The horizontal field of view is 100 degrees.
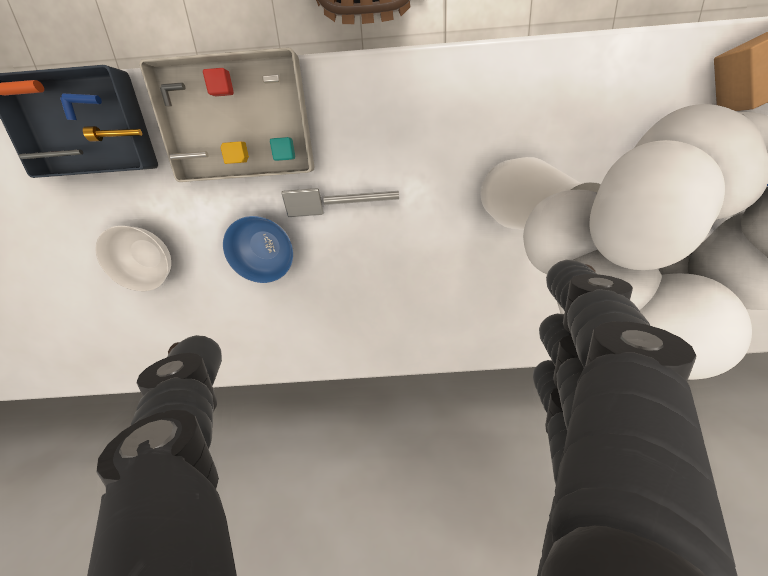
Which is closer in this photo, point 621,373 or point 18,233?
point 621,373

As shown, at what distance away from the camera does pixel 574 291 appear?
0.098 m

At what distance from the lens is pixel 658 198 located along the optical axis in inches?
7.39

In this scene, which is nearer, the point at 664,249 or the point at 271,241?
the point at 664,249

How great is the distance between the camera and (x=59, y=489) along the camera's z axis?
0.809 meters

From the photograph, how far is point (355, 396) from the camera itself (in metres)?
1.041

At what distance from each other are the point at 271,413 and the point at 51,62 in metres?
1.601

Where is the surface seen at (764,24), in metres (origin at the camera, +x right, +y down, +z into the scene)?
(0.605, -0.419, 0.510)

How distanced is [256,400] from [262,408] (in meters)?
0.051

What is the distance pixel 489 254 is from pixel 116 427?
1.202 m

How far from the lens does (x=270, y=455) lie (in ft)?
2.813

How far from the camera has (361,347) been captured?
74.1 cm

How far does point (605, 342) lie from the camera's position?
69 millimetres

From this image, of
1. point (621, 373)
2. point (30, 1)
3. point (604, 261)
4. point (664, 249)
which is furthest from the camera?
point (30, 1)

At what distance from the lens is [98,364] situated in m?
0.752

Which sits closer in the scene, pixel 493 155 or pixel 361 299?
pixel 493 155

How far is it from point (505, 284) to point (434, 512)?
0.516m

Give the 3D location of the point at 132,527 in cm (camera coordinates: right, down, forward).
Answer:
(-4.7, 4.5, 6.0)

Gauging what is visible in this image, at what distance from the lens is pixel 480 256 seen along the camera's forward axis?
65.8cm

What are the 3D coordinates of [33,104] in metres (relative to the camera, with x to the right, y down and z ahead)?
(-0.589, -0.308, 0.539)

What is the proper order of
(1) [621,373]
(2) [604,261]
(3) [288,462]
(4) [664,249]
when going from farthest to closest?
1. (3) [288,462]
2. (2) [604,261]
3. (4) [664,249]
4. (1) [621,373]

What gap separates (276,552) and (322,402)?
1.366 ft

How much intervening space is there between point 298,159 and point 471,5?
1131 millimetres
